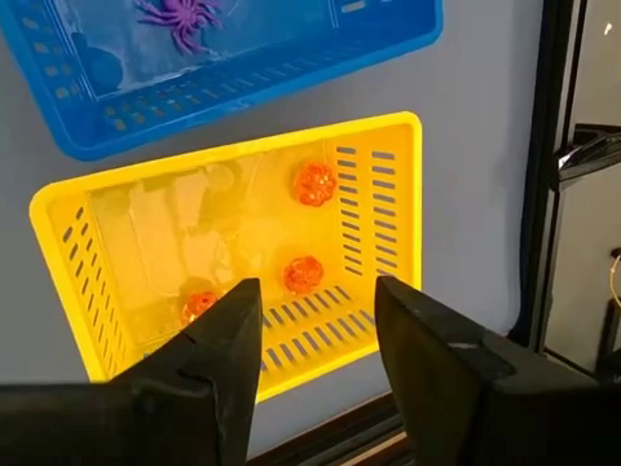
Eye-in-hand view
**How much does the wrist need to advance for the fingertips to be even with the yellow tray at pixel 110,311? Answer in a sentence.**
Along the tool axis, the yellow tray at pixel 110,311 sits beyond the tool tip by 6.2 cm.

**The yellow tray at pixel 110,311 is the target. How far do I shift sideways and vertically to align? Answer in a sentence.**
The planar move that aligns the end effector with the yellow tray at pixel 110,311 is 8.2 cm left and 4.1 cm down.

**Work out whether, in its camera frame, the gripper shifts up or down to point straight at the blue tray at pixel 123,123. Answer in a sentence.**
For the fingers to point right at the blue tray at pixel 123,123, the wrist-cam view says move up.

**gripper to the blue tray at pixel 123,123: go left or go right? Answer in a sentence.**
The side of the gripper that the blue tray at pixel 123,123 is on is the left.

